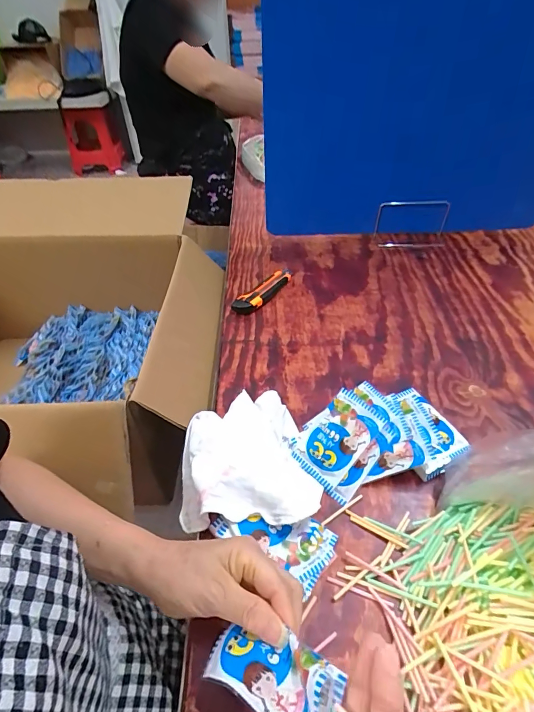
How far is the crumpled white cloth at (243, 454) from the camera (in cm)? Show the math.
Edges: (182, 490), (323, 490)
Physical size parallel to the image plane ≈ 16.3 cm
Apparent size = 323 - 182 = 141 px
Focal length ≈ 380 px
Distance = focal length × physical size / apparent size = 380 × 16.3 / 141 = 43.9 cm
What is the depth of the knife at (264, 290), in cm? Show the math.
Edges: (234, 312), (291, 274)
Physical size parallel to the image plane ≈ 12.5 cm
Apparent size = √((291 - 234)² + (312 - 274)²) = 69 px
Distance = focal length × physical size / apparent size = 380 × 12.5 / 69 = 68.8 cm
